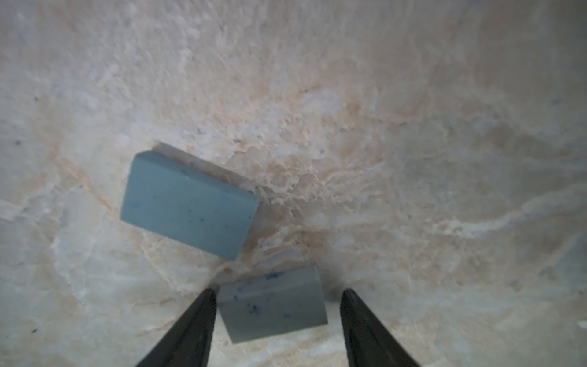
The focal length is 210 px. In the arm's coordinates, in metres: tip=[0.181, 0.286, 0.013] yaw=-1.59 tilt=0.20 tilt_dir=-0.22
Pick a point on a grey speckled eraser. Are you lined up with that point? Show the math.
Grey speckled eraser: pixel (274, 303)
Where the gripper would land: (281, 301)
Offset right in the picture: about -0.004 m
Offset up in the picture: about 0.005 m
Picture right, in the arm's axes = (cos(yaw), sin(yaw)) = (cos(-1.59), sin(-1.59)) = (-0.019, -1.000)
Picture up, in the arm's axes = (-sin(yaw), cos(yaw)) = (1.000, -0.019)
Move = offset right * picture right + offset up * picture up = -0.004 * (-0.019, -1.000) + 0.005 * (1.000, -0.019) = (0.005, 0.004) m
New position = tip + move = (0.181, 0.286) + (0.005, 0.004) = (0.186, 0.290) m
Length of the move = sqrt(0.005^2 + 0.004^2) = 0.006 m
Lined up (within 0.02 m)? 0.006 < 0.02, so yes
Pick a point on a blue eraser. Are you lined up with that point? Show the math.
Blue eraser: pixel (178, 203)
Where the gripper would land: (281, 301)
Offset right in the picture: about -0.037 m
Offset up in the picture: about 0.048 m
Picture right, in the arm's axes = (cos(yaw), sin(yaw)) = (cos(-1.59), sin(-1.59)) = (-0.019, -1.000)
Picture up, in the arm's axes = (-sin(yaw), cos(yaw)) = (1.000, -0.019)
Move = offset right * picture right + offset up * picture up = -0.037 * (-0.019, -1.000) + 0.048 * (1.000, -0.019) = (0.049, 0.036) m
New position = tip + move = (0.181, 0.286) + (0.049, 0.036) = (0.230, 0.322) m
Length of the move = sqrt(0.049^2 + 0.036^2) = 0.061 m
Lined up (within 0.02 m)? 0.061 >= 0.02, so no
